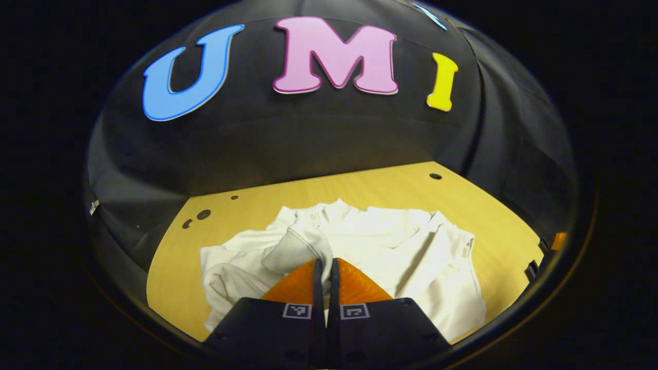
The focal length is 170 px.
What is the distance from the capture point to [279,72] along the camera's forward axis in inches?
11.79

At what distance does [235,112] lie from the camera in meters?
0.339

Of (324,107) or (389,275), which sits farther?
(324,107)

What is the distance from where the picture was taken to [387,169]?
1.991 ft

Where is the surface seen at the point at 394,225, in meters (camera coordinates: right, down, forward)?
(0.148, 0.095, 0.340)

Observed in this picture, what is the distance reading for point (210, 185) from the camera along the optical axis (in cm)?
48.1

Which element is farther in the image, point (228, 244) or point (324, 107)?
point (324, 107)

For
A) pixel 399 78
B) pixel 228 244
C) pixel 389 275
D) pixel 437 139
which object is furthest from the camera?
pixel 437 139

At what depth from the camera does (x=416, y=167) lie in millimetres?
614

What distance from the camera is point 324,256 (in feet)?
0.439

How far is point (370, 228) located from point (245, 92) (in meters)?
0.478

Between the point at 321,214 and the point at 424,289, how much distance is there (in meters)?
0.295

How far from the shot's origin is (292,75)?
1.025ft

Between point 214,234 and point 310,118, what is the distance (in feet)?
1.462

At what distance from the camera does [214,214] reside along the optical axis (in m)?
0.425

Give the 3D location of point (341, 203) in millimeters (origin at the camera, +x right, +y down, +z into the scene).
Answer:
(35, 47, 428)

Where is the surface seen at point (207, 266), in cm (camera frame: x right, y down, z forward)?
(-24.3, 18.0, 22.8)

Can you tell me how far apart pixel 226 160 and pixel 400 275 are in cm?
55.1

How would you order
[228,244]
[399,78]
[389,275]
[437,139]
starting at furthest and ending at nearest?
[437,139] > [399,78] > [228,244] > [389,275]

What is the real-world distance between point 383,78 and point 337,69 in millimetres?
144

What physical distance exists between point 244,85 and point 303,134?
0.236 metres

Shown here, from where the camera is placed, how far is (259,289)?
0.608 ft
